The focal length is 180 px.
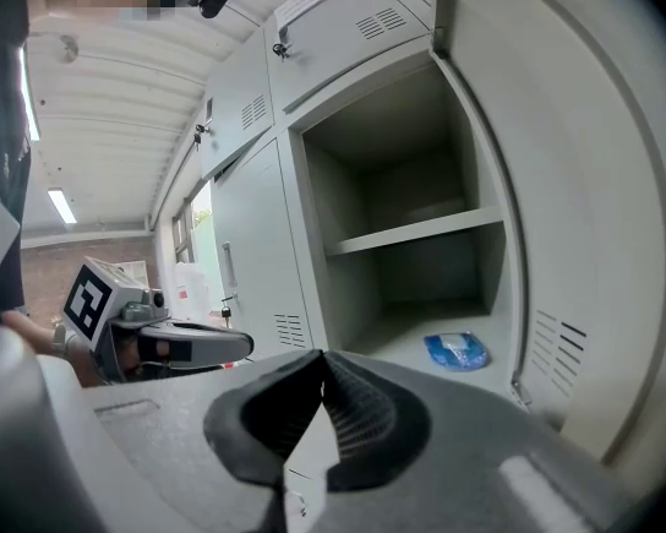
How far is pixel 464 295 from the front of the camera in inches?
20.38

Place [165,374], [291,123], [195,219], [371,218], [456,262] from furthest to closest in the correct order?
[195,219]
[371,218]
[456,262]
[291,123]
[165,374]

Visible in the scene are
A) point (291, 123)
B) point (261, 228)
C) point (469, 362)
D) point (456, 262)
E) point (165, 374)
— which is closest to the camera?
point (165, 374)

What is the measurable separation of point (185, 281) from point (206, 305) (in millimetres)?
254

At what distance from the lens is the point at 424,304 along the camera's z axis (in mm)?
547

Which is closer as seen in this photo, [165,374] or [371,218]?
[165,374]

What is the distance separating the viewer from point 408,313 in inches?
20.28

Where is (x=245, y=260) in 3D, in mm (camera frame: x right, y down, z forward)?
(-185, -12, 367)

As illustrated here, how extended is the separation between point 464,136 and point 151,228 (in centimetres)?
479.3

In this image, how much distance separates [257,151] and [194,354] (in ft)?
1.171

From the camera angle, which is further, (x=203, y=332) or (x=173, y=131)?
(x=173, y=131)

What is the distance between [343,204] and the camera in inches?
18.06

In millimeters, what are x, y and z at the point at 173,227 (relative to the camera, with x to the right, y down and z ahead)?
(-3116, -754, 2843)

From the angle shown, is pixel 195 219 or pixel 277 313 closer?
pixel 277 313

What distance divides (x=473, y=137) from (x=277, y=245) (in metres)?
0.364

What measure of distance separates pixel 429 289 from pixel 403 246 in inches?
6.47

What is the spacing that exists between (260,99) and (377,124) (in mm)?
252

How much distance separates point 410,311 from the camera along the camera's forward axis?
517mm

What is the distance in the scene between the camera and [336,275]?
1.159 feet

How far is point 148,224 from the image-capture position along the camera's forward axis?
2758 millimetres

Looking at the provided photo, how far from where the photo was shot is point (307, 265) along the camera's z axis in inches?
10.99

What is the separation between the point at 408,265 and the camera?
602mm

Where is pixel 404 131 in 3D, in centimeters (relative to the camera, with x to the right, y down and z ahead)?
(17.0, -30.8, 35.8)
